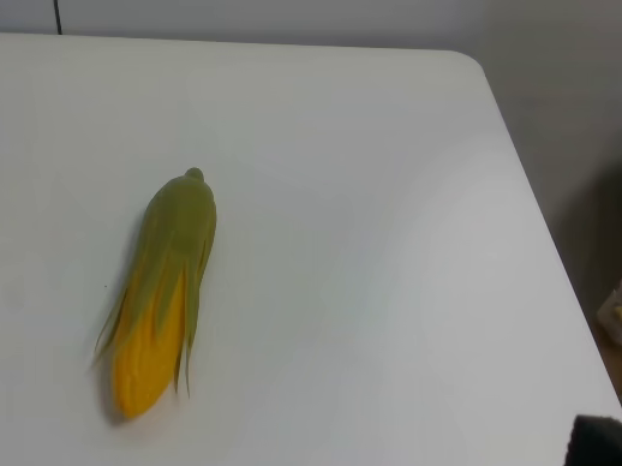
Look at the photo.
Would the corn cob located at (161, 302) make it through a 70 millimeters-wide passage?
yes

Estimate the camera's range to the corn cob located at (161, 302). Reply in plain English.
The camera sees the corn cob located at (161, 302) at a depth of 41.5 centimeters.

